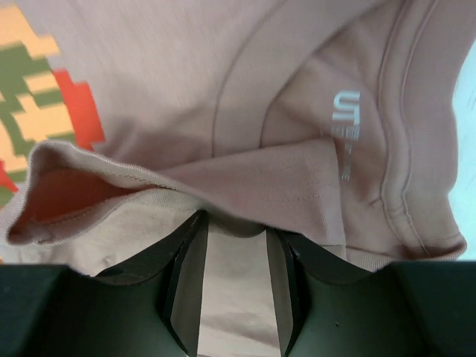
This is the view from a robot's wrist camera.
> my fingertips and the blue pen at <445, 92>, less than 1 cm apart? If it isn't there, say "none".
none
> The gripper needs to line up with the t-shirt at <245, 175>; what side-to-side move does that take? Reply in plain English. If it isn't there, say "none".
The horizontal offset in the image from the tool tip to the t-shirt at <245, 175> is 0.5 cm to the right.
